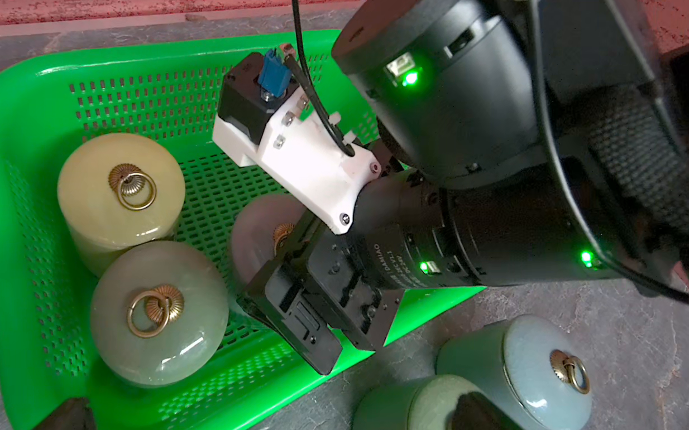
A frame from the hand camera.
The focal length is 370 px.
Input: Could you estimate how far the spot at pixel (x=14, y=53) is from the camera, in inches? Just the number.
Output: 12.5
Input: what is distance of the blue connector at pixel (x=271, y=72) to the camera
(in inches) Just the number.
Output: 6.9
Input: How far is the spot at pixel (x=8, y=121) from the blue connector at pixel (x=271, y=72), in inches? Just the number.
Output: 7.5
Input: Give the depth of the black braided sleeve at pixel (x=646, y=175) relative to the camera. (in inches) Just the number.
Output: 4.8
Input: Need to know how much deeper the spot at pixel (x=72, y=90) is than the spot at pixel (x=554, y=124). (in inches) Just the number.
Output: 4.7
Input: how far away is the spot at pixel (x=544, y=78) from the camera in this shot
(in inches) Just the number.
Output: 4.8
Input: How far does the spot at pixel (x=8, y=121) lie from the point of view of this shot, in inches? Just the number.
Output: 8.3
